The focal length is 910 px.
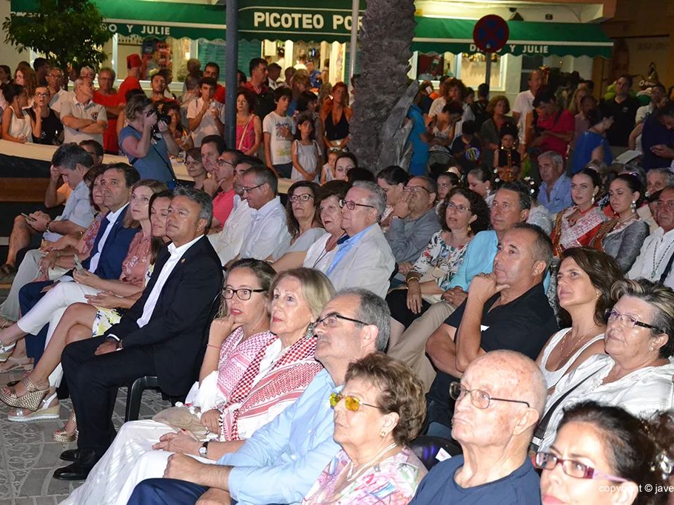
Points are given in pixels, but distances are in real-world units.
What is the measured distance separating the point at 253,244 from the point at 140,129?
2238 millimetres

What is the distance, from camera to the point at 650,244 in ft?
20.5

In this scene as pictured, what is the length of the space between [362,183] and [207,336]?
4.72 ft

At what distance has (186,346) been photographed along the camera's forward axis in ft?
17.1

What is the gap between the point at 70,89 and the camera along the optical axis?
18.5 meters

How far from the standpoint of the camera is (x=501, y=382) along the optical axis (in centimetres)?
267

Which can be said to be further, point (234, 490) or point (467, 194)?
point (467, 194)

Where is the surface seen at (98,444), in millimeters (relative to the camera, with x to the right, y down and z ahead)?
(-1341, 1076, 5102)

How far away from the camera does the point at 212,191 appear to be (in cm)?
864

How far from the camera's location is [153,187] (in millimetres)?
6242

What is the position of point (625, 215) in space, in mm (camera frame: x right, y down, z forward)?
(2122, -272, 6674)

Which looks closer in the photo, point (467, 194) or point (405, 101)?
point (467, 194)

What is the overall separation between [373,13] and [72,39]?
666 cm

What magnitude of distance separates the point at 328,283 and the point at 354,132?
19.0 feet

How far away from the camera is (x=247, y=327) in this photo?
4658 mm

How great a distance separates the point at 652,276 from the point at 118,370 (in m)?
3.52

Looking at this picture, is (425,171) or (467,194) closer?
(467,194)

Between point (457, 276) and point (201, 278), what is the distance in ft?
5.30

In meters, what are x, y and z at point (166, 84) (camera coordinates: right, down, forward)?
(-2.60, -2.56, 13.84)

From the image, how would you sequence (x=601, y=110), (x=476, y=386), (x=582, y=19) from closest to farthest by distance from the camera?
(x=476, y=386) → (x=601, y=110) → (x=582, y=19)

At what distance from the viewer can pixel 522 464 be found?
2.64m

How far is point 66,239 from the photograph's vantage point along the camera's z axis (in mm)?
7420

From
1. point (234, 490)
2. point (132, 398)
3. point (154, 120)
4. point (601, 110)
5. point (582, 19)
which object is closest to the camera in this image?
point (234, 490)
